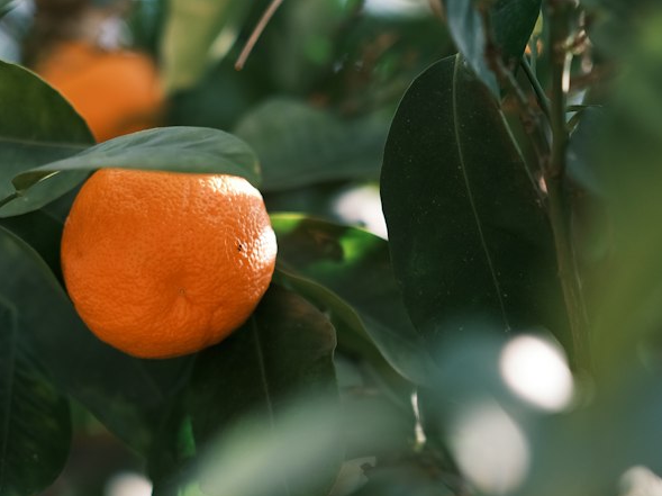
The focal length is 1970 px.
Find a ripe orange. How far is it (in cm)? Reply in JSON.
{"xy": [166, 259], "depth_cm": 56.2}
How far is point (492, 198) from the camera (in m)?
0.58
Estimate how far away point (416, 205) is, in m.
0.58
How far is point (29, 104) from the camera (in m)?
0.61
